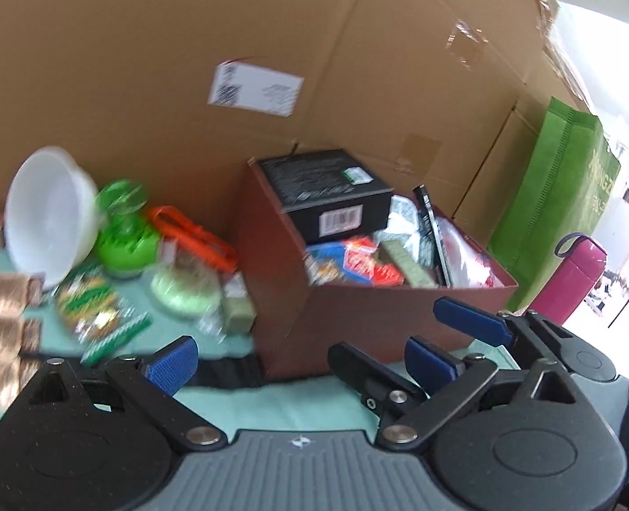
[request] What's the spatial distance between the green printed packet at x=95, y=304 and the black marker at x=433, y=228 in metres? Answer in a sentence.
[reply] The distance is about 0.318 m.
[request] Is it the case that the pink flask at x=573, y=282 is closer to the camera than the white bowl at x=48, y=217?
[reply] no
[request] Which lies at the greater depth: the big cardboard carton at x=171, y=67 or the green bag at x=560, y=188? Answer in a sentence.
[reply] The green bag lies farther out.
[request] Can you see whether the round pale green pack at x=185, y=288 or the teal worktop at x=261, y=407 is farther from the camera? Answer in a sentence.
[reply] The round pale green pack is the farther one.
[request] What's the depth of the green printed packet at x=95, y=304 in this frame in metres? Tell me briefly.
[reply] Estimated at 0.208 m.
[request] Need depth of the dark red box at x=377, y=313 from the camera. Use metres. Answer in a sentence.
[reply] It's 0.234 m away.
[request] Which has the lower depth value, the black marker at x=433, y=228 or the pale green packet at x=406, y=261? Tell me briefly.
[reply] The pale green packet, it seems.
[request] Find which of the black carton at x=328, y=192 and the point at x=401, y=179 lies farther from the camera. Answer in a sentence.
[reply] The point at x=401, y=179 is the farther one.
